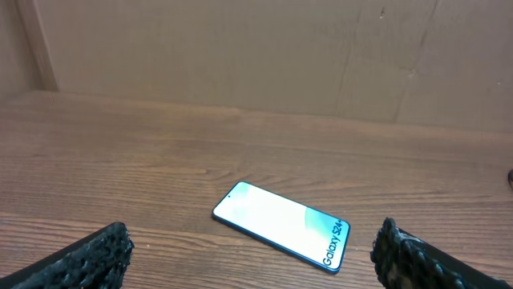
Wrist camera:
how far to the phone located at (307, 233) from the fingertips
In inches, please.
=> 8.8
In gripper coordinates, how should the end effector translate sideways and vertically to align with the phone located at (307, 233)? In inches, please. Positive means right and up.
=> (2.3, -6.0)
